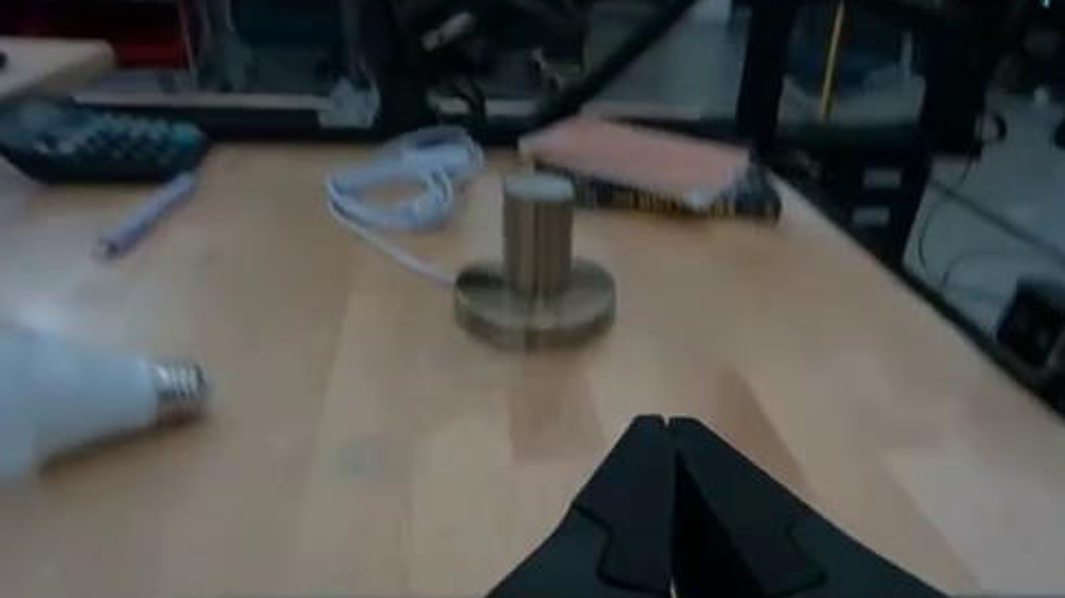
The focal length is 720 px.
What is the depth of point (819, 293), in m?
0.511
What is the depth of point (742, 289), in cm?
50.5
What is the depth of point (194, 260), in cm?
45.7
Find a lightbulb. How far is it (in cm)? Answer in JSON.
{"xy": [18, 396], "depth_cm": 27.3}
